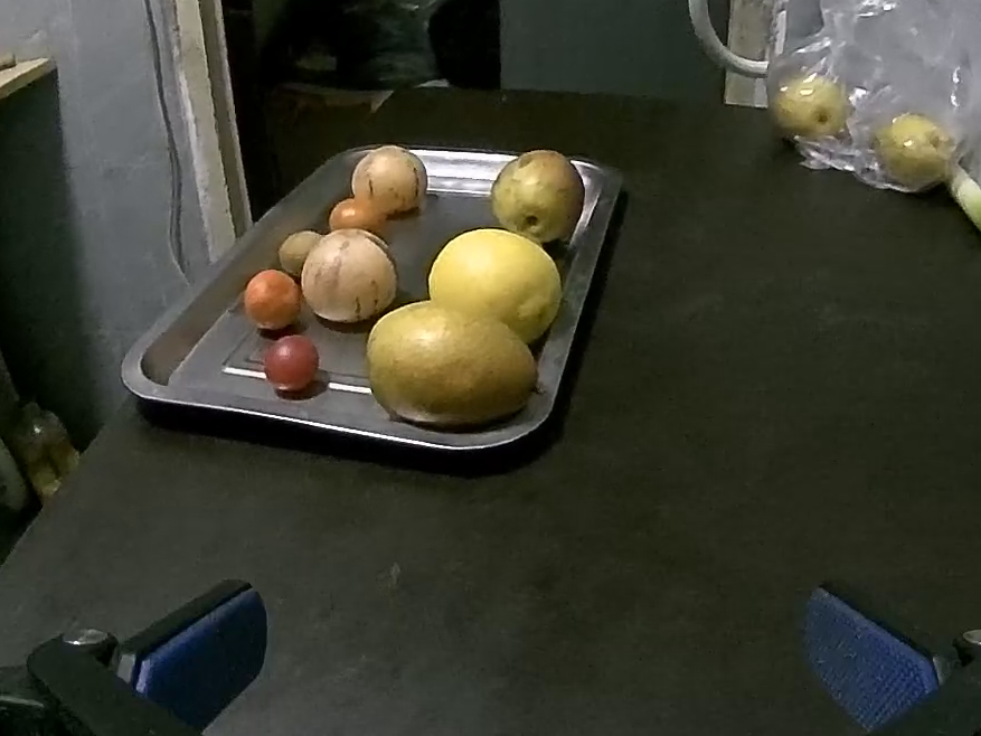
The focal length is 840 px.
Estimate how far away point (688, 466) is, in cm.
33.8
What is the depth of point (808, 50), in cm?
60.7
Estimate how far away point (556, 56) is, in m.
1.335
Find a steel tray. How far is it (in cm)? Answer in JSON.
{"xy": [199, 356], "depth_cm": 40.0}
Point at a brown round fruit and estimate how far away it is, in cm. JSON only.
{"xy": [274, 300], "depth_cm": 40.3}
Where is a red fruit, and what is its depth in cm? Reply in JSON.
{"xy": [292, 360], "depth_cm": 36.7}
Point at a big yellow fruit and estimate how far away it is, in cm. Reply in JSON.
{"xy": [498, 275], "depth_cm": 36.9}
